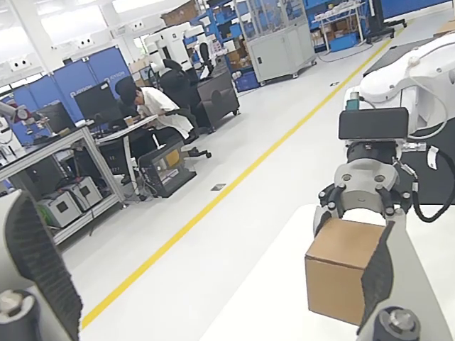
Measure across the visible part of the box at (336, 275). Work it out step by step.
Actual span ≈ 10.8 cm
Edge pixels: (326, 315), (350, 221)
Span in the image = sqrt((350 - 326)^2 + (315 - 221)^2) = 97 px
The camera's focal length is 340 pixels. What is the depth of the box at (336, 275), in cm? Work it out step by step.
Depth = focal length * actual span / span in the image = 340 * 10.8 / 97 = 37.9 cm
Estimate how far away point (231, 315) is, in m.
0.752
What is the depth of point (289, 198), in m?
2.411
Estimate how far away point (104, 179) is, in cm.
338.2
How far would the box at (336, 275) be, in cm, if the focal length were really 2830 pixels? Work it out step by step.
Depth = focal length * actual span / span in the image = 2830 * 10.8 / 97 = 315.1 cm
